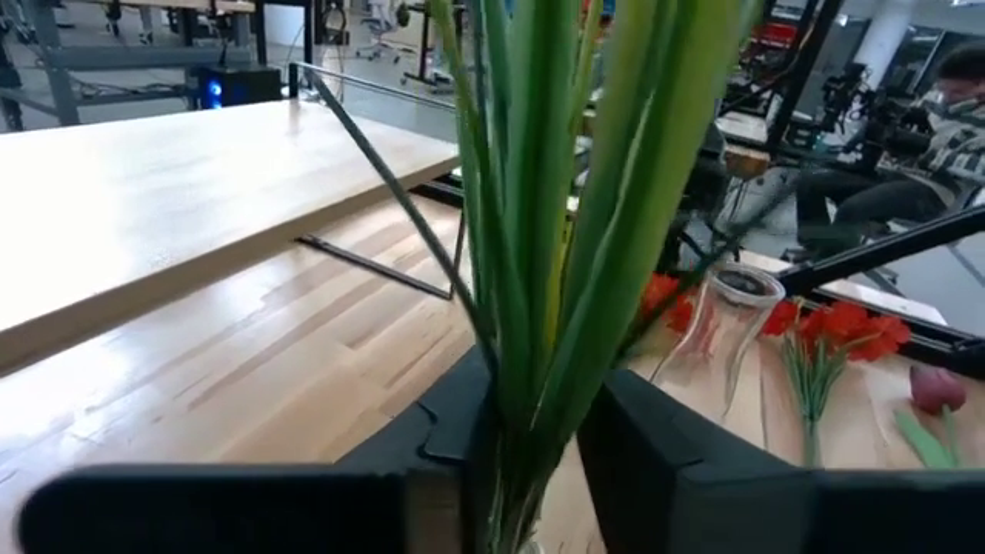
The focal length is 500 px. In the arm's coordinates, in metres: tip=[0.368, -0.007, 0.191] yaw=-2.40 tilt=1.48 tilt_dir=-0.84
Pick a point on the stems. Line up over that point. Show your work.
Stems: pixel (542, 293)
Spot straight below the gripper: below the picture
Offset right in the picture ≈ -0.007 m
Offset up in the picture ≈ -0.017 m (as if seen from straight overhead; perspective puts the point's pixel above the landing spot)
Picture right, in the arm's axes = (cos(yaw), sin(yaw)) = (cos(-2.40), sin(-2.40)) = (-0.737, -0.675)
Picture up, in the arm's axes = (-sin(yaw), cos(yaw)) = (0.675, -0.737)
Move = offset right * picture right + offset up * picture up = -0.007 * (-0.737, -0.675) + (-0.017) * (0.675, -0.737) = (-0.006, 0.017) m
New position = tip + move = (0.368, -0.007) + (-0.006, 0.017) = (0.362, 0.010) m
Length of the move = sqrt((-0.006)^2 + 0.017^2) = 0.018 m
Already lined up (within 0.02 m)? 0.018 < 0.02, so yes
